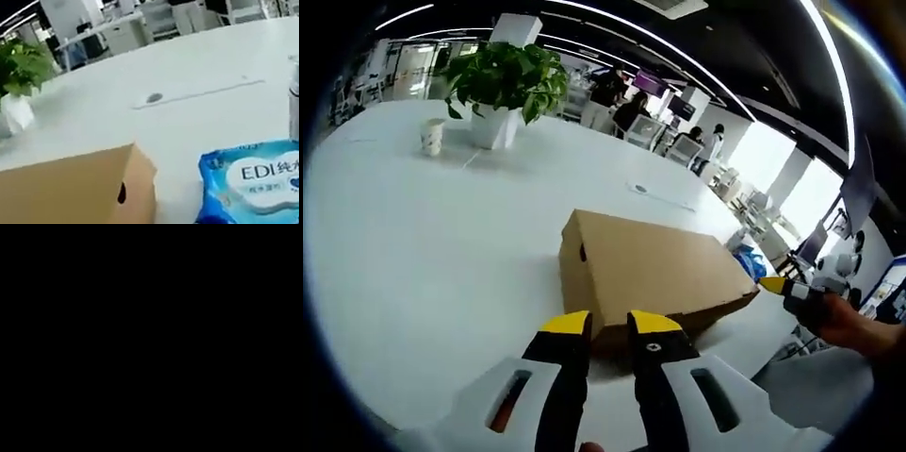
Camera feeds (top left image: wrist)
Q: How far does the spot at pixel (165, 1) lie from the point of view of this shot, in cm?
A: Roughly 296 centimetres from the viewpoint.
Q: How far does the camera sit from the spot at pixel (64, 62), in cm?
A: Somewhere near 397 centimetres.
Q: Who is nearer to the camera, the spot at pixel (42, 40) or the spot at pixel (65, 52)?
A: Closer: the spot at pixel (65, 52)
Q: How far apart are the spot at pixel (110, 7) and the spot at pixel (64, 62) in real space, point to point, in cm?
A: Looks like 254 centimetres.
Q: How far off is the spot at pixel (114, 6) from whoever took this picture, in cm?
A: About 562 centimetres.
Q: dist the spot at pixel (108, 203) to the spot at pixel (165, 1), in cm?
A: About 323 centimetres, straight-line.
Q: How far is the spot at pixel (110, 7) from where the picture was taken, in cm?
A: Looks like 562 centimetres.
